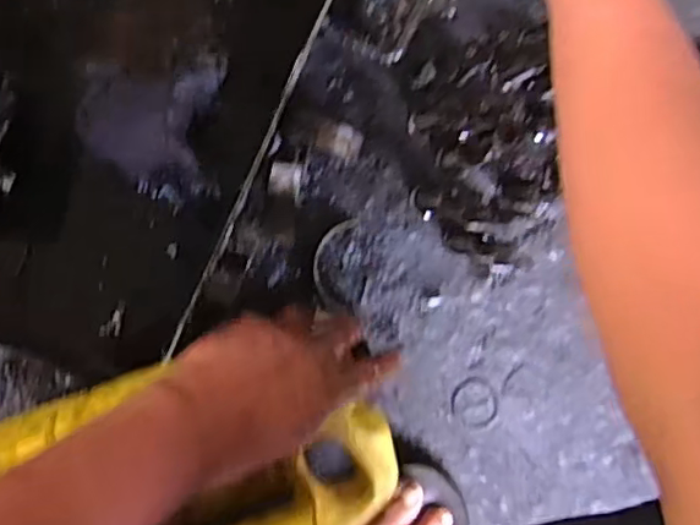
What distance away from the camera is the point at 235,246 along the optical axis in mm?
561

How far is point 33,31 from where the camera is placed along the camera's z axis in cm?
51.0

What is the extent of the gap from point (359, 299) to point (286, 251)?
0.236 feet

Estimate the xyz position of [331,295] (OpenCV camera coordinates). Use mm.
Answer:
(-17, 22, 589)

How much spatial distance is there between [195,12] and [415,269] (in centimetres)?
27.2

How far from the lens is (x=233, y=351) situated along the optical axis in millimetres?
402

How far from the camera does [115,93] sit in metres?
0.50

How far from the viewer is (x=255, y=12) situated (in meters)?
0.54

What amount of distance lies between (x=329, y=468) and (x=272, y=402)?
219 mm

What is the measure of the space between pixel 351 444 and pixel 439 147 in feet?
0.81

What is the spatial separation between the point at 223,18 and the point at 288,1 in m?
0.05

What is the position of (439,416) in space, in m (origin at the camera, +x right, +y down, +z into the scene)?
(0.071, 0.120, 0.616)

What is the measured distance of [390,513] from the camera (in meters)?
0.58

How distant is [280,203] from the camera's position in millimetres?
567

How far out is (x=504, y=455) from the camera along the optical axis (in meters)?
0.63

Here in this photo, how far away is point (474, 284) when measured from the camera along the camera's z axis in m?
0.61

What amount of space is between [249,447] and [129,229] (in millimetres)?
225

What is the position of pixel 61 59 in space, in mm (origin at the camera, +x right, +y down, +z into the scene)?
(-216, -153, 513)
